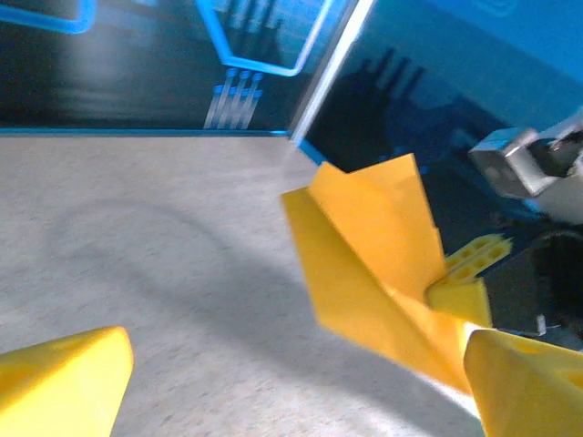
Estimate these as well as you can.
how far away is the surface at <178, 207> from the camera in this shot
(in inches) The camera is 21.3 inches from the surface at <178, 207>.
camera to the surface at <148, 218> distance pls
(in inches) It's 19.5 inches away.
Which has the larger distance to the camera, the surface at <453, 155> or the surface at <309, 232>? It's the surface at <453, 155>.
Can you tell me whether the surface at <51, 250> or the surface at <444, 201> is closer to the camera? The surface at <51, 250> sits closer.
Please tell me the depth of the surface at <459, 178> as seen from the camera. (in inches) Its depth is about 29.4 inches.
Work out how far the surface at <459, 178> is from the surface at <453, 155>. (in inches) Somewhere around 2.0 inches.
